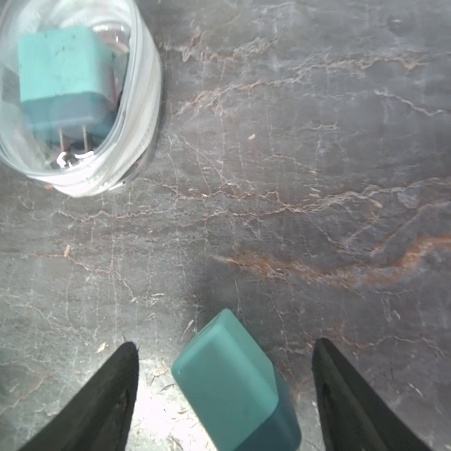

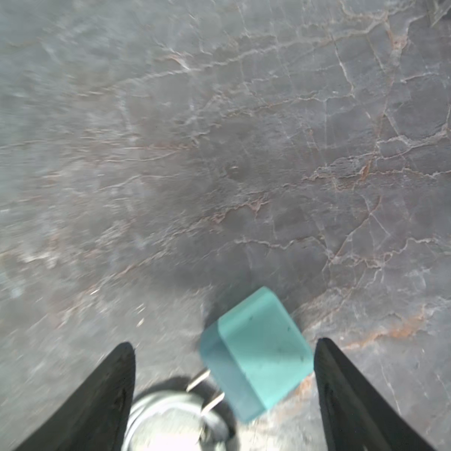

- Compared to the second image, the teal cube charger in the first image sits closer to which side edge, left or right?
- Left.
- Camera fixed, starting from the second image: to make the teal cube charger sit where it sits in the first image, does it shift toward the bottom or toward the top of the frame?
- Toward the top.
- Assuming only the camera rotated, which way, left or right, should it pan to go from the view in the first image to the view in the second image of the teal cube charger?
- Left.
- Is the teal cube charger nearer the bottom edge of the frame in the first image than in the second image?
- No.
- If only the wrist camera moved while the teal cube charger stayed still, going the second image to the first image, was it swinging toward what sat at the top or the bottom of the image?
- The bottom.
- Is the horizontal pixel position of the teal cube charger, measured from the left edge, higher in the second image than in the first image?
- Yes.
